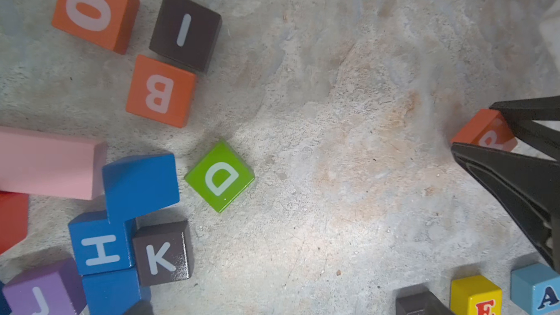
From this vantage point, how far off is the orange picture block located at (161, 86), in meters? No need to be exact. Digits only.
0.15
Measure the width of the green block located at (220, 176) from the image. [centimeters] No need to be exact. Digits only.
3
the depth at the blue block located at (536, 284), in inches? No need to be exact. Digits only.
8
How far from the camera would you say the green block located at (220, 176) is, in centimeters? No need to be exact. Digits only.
16
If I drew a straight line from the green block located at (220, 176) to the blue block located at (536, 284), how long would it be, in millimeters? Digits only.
251
